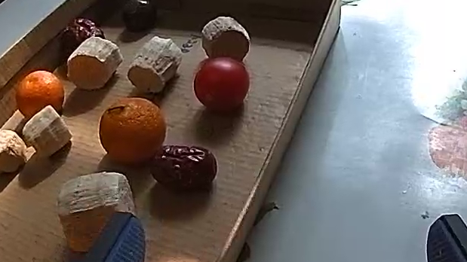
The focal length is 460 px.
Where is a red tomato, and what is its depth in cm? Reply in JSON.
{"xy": [222, 80], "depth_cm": 24.6}
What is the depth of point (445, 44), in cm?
29.3
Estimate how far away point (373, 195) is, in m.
0.211
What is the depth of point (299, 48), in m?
0.299
